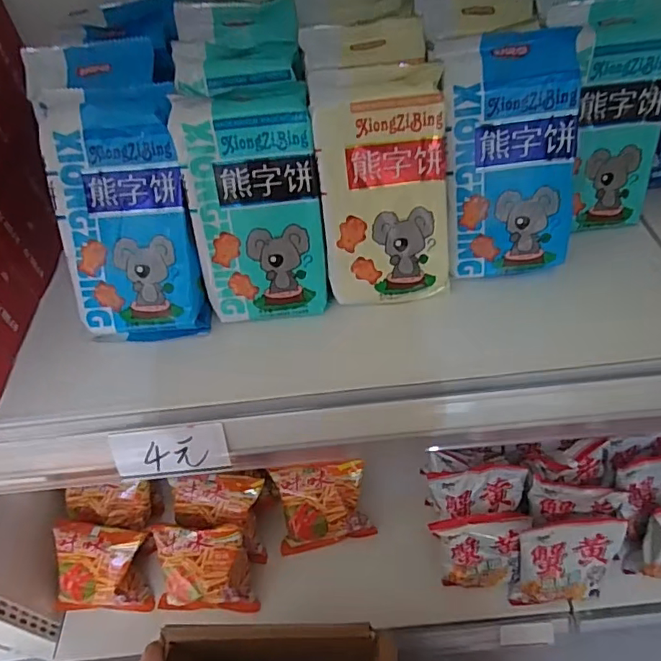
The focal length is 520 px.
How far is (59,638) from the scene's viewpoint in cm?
73.3

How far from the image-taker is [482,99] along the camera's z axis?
1.111ft

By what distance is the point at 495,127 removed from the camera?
0.347 m

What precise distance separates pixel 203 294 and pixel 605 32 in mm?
337

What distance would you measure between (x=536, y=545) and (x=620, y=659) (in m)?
0.322

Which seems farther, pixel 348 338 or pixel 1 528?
pixel 1 528

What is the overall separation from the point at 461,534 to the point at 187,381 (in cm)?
46.0

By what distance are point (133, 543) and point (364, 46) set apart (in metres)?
0.673

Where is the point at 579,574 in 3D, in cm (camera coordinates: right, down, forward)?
(32.2, 31.6, 66.0)

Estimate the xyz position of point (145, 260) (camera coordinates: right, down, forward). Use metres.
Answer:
(-0.129, -0.049, 0.369)

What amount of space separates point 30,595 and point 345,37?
78.7 cm

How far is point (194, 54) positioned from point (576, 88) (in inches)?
10.18

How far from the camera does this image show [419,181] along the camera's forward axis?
35.3cm

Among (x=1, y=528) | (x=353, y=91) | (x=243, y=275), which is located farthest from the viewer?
(x=1, y=528)

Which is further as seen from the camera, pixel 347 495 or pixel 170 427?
pixel 347 495

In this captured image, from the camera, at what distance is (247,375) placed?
1.266ft

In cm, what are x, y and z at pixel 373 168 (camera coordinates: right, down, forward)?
(2.8, -10.7, 35.0)

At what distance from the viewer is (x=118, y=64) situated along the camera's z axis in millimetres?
373

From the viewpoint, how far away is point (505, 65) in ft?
1.110

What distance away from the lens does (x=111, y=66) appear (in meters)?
0.374

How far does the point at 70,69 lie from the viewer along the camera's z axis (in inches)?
14.84

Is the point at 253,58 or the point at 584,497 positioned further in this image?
the point at 584,497

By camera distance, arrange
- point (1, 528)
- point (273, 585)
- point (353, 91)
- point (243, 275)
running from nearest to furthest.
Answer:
point (353, 91)
point (243, 275)
point (1, 528)
point (273, 585)
